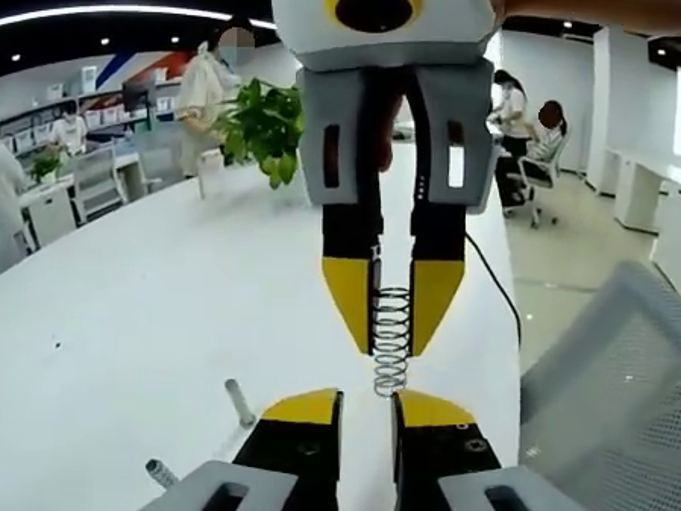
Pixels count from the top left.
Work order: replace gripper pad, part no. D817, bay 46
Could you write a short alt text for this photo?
Yellow-tipped gripper jaws hold a coiled metal spring over a white table in a busy office.

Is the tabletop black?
No, the tabletop is white.

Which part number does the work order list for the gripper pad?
D817

Could you estimate how far the point at (540, 223) is from the camera, in cm? Round it.
268

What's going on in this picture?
A gripper with yellow tips holds a metal spring above a second pair of yellow-tipped jaws at a white table, with people, chairs and a leafy green plant in the room behind.

hey which is further back, the point at (470, 21) or the point at (331, 266)
point at (331, 266)

Any idea how far the spring seen at (390, 344) is from the point at (543, 240), in cm? Round it.
282

Between the point at (99, 205) and the spring seen at (390, 344), which is nearer the lens?
spring seen at (390, 344)

